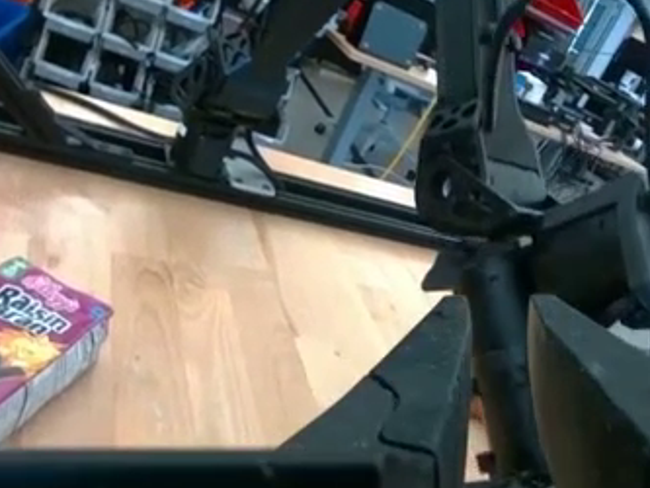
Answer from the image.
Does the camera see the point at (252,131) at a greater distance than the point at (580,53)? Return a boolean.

False

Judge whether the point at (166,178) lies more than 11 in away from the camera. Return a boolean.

True

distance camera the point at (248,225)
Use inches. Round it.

27

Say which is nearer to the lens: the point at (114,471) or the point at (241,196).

point at (114,471)

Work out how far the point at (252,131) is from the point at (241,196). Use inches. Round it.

4

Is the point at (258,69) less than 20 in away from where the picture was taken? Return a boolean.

False

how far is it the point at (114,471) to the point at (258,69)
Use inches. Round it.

23

